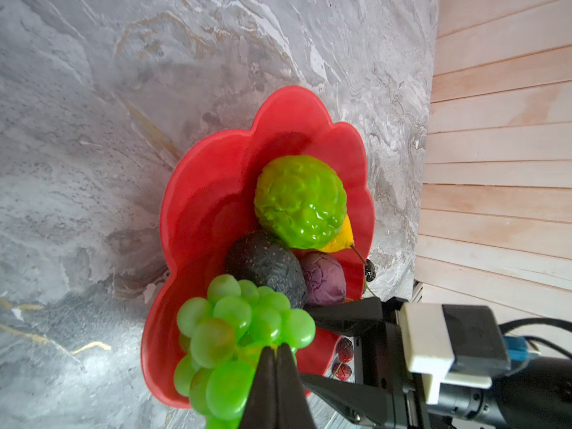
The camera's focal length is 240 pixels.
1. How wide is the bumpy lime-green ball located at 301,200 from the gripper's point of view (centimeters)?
7.0 centimeters
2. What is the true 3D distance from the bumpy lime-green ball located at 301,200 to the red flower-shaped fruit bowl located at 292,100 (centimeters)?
6.3 centimeters
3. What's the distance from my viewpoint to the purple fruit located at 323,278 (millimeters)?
221 millimeters
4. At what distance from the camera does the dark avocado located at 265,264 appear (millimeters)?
172 millimeters
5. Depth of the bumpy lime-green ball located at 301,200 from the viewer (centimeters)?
16.5 centimeters
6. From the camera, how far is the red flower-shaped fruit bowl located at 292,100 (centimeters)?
16.2 centimeters
